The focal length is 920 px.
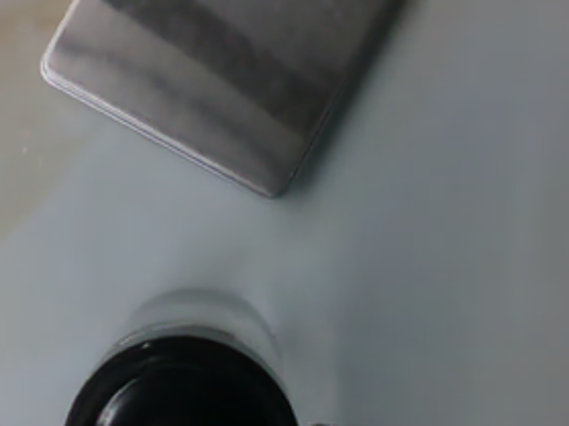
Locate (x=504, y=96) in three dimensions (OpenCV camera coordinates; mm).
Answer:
(82, -44, 355)

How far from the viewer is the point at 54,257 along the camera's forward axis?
348 mm

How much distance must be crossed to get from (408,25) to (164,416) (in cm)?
19.6

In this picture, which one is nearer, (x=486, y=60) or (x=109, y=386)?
(x=109, y=386)

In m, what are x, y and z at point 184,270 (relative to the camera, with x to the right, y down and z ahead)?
(-0.038, 0.022, 0.351)

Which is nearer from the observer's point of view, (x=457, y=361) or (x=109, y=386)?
(x=109, y=386)

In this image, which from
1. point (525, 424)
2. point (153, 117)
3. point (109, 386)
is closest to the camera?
point (109, 386)

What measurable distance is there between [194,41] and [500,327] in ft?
0.512

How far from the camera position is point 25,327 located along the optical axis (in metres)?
0.348

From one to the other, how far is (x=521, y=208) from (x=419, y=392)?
7.9 cm

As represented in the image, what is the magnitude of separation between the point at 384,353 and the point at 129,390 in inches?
6.08

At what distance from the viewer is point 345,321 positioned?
0.354 m

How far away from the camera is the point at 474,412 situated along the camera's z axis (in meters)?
0.357

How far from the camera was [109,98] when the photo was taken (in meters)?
0.334

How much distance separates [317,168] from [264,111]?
0.104 ft

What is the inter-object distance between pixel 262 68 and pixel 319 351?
0.109m

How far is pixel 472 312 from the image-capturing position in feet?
1.169

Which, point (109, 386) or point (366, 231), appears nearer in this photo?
point (109, 386)

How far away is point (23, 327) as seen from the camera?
1.142 feet

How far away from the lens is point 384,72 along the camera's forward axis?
352 millimetres

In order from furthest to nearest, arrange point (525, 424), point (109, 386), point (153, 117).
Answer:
point (525, 424) → point (153, 117) → point (109, 386)

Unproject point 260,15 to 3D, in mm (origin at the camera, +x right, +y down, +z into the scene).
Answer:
(-9, -73, 336)

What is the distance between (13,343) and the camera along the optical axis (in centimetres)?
34.8
